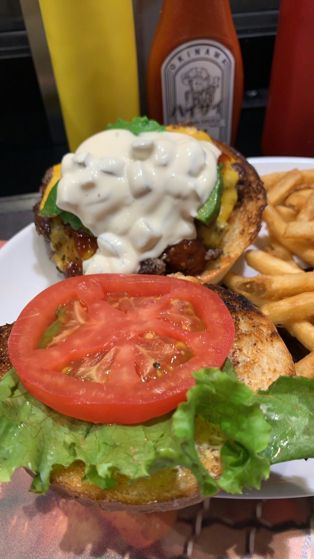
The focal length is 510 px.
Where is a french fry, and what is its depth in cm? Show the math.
Pixel: (270, 263)
Opposite edges: (245, 256), (304, 273)
Size in pixels = sqrt((304 - 245)**2 + (273 - 256)**2) = 61 px
Physical size ~ 3.1 cm
Distance from the camera = focal length * physical size / size in pixels = 510 * 3.1 / 61 = 25.9 cm
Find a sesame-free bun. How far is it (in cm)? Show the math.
Pixel: (181, 483)
Opposite edges: (110, 510), (275, 328)
Size in pixels = sqrt((275 - 110)**2 + (510 - 328)**2) = 246 px
Physical size ~ 8.6 cm
Distance from the camera = focal length * physical size / size in pixels = 510 * 8.6 / 246 = 17.8 cm
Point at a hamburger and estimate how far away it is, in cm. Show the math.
Pixel: (150, 203)
Opposite edges: (34, 208), (265, 199)
Size in pixels = sqrt((265 - 34)**2 + (208 - 199)**2) = 231 px
Physical size ~ 11.4 cm
Distance from the camera = focal length * physical size / size in pixels = 510 * 11.4 / 231 = 25.2 cm
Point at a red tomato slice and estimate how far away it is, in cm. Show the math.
Pixel: (119, 344)
Opposite edges: (11, 359), (233, 329)
Size in pixels = sqrt((233 - 11)**2 + (359 - 329)**2) = 224 px
Physical size ~ 7.8 cm
Distance from the camera = focal length * physical size / size in pixels = 510 * 7.8 / 224 = 17.8 cm
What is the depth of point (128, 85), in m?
0.354
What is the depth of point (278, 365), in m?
0.200
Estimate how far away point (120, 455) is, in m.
0.167
